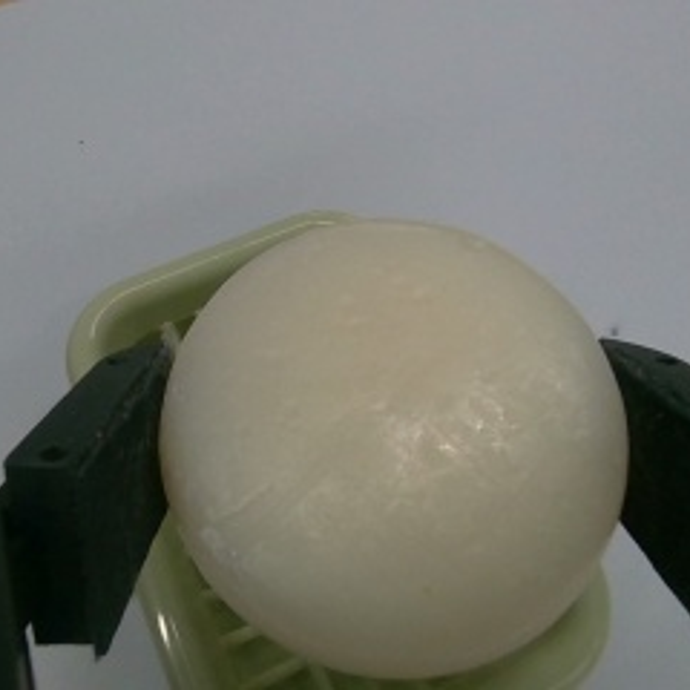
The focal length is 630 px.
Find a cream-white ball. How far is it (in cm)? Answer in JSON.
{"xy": [398, 435], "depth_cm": 7.4}
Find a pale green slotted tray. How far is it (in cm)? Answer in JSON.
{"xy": [219, 656], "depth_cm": 12.3}
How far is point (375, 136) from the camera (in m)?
0.221
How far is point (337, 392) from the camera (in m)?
0.076
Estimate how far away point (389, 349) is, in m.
0.078
